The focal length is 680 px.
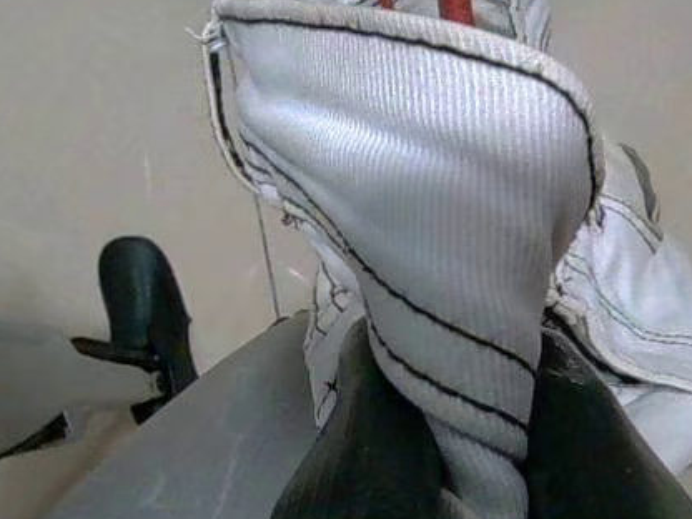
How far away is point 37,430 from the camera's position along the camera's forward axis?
0.421 m

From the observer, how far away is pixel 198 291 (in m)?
0.630

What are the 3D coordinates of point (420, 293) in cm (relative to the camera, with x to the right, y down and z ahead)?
(0.7, 0.3, 6.1)

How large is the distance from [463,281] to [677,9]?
59.5 centimetres

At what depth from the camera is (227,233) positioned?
61.7cm

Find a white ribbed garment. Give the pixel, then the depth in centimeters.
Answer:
[426, 200], 6.0 centimeters

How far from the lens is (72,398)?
461 millimetres

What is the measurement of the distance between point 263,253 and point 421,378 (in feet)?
1.826

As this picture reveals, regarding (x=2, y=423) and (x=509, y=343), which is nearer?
(x=509, y=343)

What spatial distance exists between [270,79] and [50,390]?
414 millimetres

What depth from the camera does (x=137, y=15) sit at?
619 mm

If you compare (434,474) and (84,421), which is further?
(84,421)

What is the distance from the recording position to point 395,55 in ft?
0.201

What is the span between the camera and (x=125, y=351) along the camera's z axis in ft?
1.784

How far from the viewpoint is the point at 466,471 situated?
0.196ft

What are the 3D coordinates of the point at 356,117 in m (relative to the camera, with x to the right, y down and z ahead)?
(0.001, -0.013, 0.065)

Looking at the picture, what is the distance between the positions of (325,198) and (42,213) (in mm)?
644
